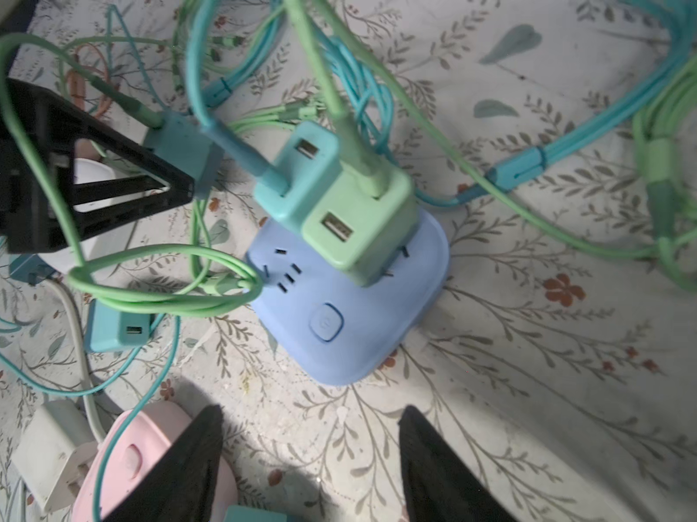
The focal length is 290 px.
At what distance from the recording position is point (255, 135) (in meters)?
0.227

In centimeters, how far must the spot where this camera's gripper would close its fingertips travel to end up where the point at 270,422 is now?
10.2

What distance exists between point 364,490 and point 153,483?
129 millimetres

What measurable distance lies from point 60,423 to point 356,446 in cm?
22.5

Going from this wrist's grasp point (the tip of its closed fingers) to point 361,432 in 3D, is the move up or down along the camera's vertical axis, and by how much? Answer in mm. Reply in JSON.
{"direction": "down", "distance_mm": 39}

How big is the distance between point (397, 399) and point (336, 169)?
0.117 metres

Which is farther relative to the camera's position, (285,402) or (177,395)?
(177,395)

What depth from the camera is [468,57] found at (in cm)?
18.8

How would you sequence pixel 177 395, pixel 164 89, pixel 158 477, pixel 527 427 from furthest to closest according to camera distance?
pixel 164 89 > pixel 177 395 > pixel 527 427 > pixel 158 477

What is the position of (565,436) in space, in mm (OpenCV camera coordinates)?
(92, 71, 141)

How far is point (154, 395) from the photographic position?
208 mm

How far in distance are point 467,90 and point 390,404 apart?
0.176 metres

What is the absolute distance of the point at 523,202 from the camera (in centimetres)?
16.4

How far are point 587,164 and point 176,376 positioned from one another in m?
0.279

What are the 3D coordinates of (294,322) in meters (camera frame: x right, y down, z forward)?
(-0.030, 0.031, 0.153)

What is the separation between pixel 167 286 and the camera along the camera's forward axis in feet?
0.737

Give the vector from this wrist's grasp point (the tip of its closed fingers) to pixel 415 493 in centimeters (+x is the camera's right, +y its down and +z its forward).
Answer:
(3.1, 1.2, -0.9)

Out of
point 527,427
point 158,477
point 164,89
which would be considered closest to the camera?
point 158,477

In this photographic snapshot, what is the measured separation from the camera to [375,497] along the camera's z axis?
0.512 feet

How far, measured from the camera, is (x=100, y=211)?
0.444 feet

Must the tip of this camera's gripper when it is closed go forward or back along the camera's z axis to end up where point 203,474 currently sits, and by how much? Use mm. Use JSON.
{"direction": "back", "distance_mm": 19}

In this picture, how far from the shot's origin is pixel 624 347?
14.2 centimetres

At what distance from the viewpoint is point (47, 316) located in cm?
26.4

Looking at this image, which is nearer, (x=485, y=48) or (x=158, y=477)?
(x=158, y=477)

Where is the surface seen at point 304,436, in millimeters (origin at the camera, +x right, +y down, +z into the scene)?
(-27, 96, 171)

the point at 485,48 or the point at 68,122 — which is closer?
the point at 68,122

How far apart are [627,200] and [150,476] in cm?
20.6
